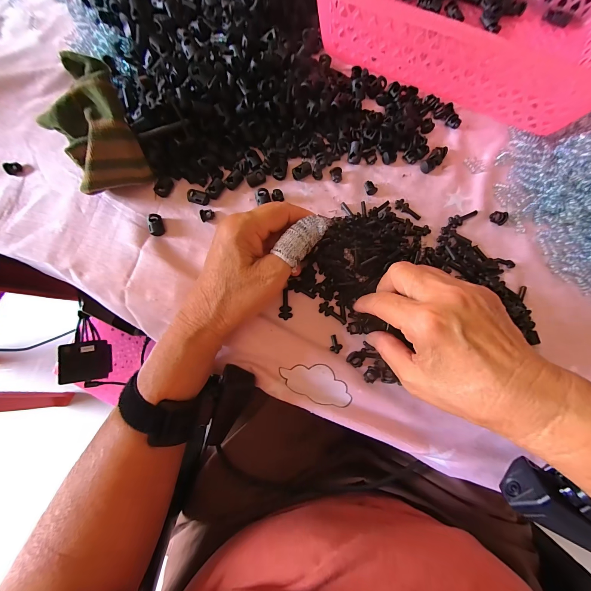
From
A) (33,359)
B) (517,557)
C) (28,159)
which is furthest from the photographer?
(33,359)

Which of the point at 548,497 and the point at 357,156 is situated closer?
the point at 548,497

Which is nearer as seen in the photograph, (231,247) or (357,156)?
(231,247)

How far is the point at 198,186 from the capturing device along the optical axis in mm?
280

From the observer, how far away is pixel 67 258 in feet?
0.883

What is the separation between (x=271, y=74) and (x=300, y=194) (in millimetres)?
116

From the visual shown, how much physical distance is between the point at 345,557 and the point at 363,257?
0.775 feet

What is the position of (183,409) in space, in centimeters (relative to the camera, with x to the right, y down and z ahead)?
(-8.8, 9.0, 21.1)

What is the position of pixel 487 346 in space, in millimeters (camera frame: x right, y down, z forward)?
(117, 31, 164)

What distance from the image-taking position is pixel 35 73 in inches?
11.78

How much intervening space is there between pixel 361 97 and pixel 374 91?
21 mm

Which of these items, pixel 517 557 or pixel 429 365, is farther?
pixel 517 557

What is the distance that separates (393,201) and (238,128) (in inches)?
6.79

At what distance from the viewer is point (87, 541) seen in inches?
7.06

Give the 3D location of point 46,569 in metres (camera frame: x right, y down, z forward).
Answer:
(-0.159, 0.175, 0.171)

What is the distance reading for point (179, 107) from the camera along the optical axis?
26.2cm

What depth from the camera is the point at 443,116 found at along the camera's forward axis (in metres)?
0.286

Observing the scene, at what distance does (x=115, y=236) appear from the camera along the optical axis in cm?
27.2

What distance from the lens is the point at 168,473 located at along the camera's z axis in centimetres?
22.2

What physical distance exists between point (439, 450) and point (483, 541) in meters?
0.113

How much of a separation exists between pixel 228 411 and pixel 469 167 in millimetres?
347

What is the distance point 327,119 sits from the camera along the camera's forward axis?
27.8 centimetres

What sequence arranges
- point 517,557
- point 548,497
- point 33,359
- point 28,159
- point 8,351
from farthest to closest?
point 33,359 > point 8,351 > point 28,159 > point 517,557 > point 548,497
